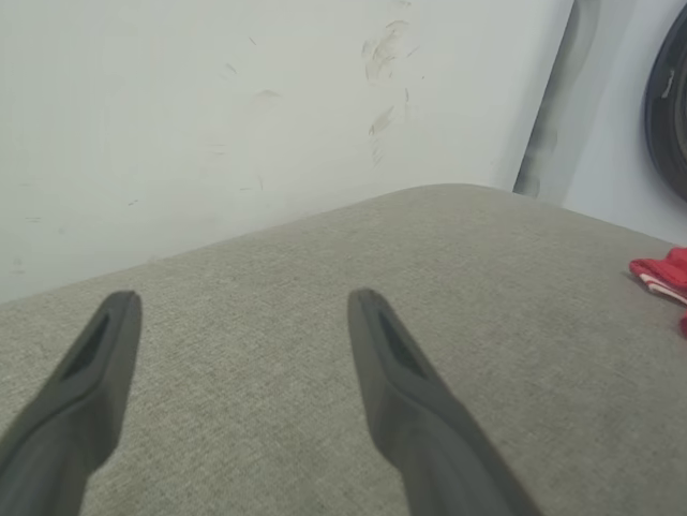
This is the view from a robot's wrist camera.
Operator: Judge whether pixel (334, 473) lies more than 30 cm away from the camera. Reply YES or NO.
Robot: NO.
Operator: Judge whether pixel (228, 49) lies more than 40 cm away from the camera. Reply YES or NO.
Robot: YES.
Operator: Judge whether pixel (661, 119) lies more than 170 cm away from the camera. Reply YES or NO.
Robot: NO.
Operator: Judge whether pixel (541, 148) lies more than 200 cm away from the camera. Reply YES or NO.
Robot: NO.
